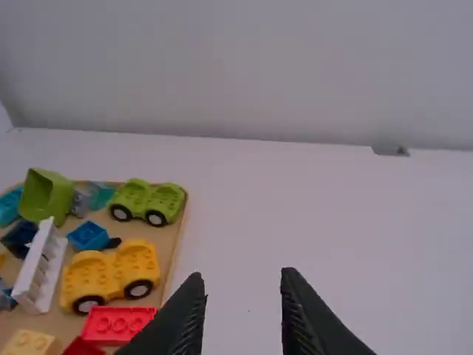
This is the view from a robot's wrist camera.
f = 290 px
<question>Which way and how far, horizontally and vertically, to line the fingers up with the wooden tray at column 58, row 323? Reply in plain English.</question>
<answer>Translate 18.1 cm to the left and 17.6 cm down.</answer>
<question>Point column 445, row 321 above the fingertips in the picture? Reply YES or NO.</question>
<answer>NO.</answer>
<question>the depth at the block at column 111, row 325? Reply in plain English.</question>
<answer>Depth: 27.0 cm.</answer>
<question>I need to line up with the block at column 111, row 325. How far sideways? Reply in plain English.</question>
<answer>About 12.5 cm to the left, I think.</answer>
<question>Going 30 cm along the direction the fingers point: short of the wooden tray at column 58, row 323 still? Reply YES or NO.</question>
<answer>NO</answer>
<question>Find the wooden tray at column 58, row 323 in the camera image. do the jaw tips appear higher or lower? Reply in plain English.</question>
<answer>The jaw tips are higher in the camera image.</answer>
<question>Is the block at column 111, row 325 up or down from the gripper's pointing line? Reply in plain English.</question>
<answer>In the gripper frame, pointing straight at the block at column 111, row 325 requires the gripper to move down.</answer>
